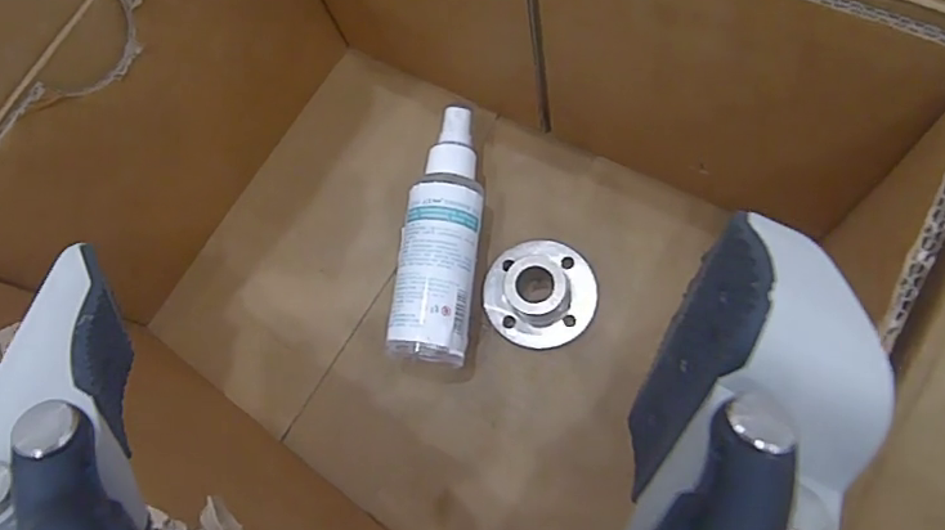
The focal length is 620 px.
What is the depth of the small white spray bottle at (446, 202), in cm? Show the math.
Real size ≈ 13.8 cm
Endpoints: (424, 361), (460, 106)
Size in the image = √((460 - 424)² + (361 - 106)²) = 258 px
Distance from the camera = focal length × real size / size in the image = 620 × 13.8 / 258 = 33.2 cm
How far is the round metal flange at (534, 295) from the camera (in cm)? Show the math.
Real size ≈ 5.8 cm
Endpoints: (482, 295), (598, 295)
Size in the image = 598 - 482 = 116 px
Distance from the camera = focal length × real size / size in the image = 620 × 5.8 / 116 = 31.0 cm
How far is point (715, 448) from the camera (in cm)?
7.4
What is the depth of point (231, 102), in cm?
33.9
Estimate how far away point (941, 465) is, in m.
0.115
